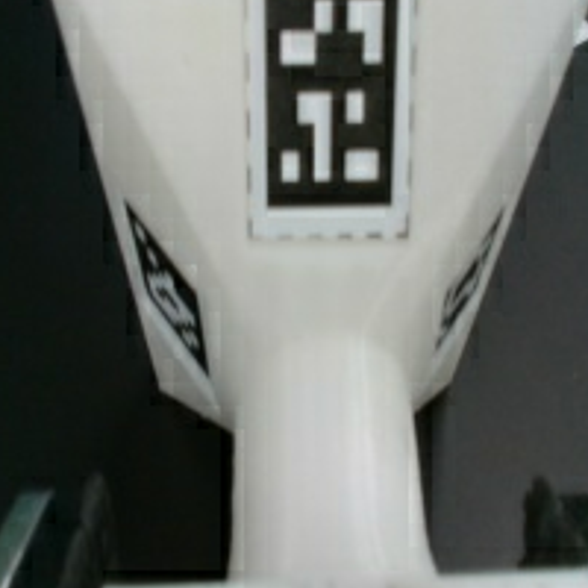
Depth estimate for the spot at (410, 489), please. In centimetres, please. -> 7 centimetres
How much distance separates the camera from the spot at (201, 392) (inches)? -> 4 inches
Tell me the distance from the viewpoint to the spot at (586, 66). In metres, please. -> 0.22 metres
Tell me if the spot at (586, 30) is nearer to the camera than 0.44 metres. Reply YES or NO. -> YES
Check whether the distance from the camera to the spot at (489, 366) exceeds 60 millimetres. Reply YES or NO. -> YES
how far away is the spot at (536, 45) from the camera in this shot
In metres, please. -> 0.07 metres
